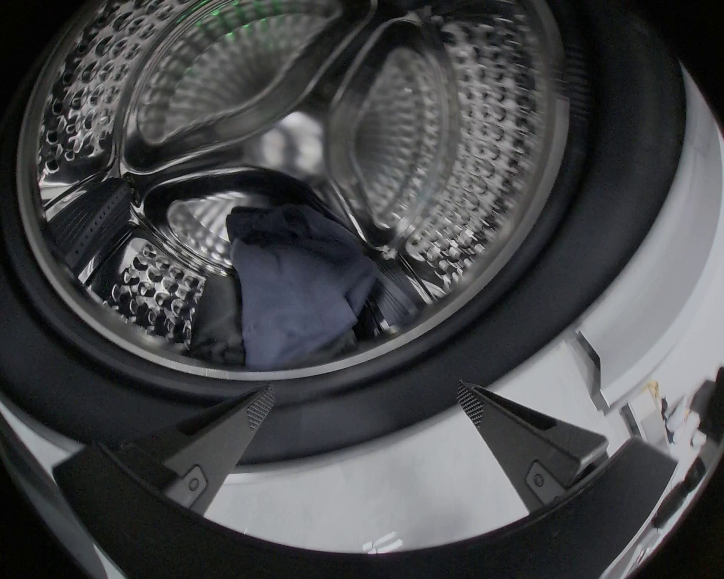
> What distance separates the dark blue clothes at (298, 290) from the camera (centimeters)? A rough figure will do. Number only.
16
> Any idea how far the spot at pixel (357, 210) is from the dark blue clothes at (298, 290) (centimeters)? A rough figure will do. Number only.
20
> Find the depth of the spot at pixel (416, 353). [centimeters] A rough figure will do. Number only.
16
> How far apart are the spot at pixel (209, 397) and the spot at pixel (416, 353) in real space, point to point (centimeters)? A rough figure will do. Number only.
17
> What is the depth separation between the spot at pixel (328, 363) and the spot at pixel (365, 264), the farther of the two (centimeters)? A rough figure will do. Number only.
3
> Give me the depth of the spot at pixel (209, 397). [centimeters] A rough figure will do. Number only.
11
